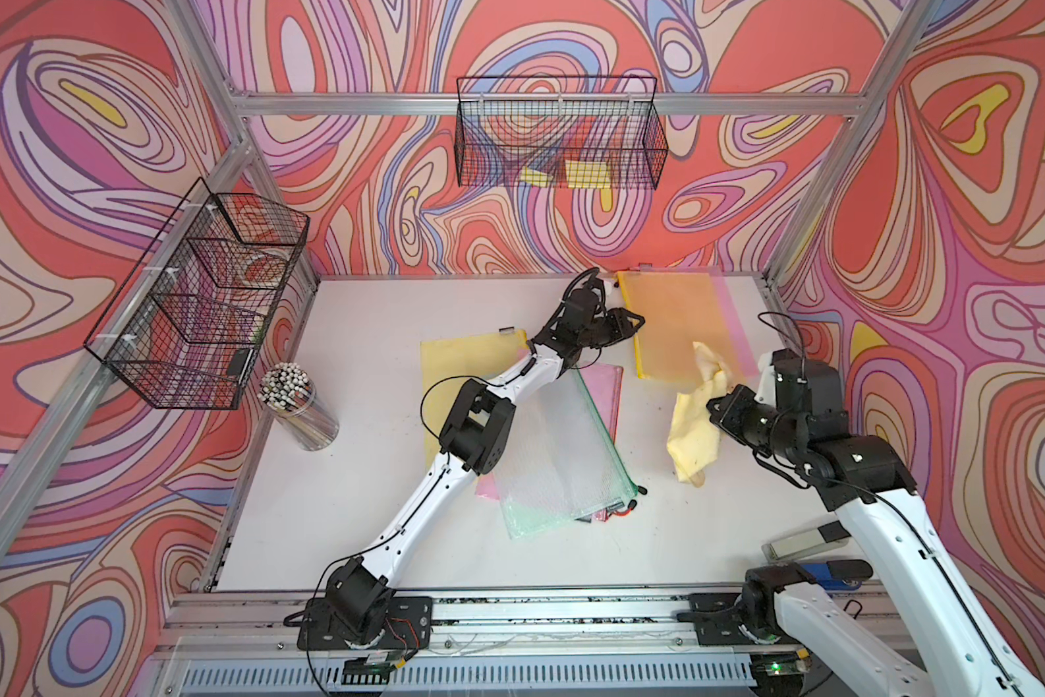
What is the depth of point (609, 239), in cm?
119.6
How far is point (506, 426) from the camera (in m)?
0.74
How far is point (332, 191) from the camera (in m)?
1.08
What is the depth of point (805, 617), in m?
0.59
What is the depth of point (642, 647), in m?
0.74
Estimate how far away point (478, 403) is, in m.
0.78
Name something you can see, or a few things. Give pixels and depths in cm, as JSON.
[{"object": "pink mesh document bag", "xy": [749, 359], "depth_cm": 107.6}, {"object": "yellow sticky notes", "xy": [581, 176], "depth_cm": 84.5}]
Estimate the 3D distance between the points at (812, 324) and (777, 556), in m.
0.56
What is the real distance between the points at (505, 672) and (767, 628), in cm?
38.3
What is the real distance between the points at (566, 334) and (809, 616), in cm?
55.3
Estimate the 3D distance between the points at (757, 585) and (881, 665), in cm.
17.8
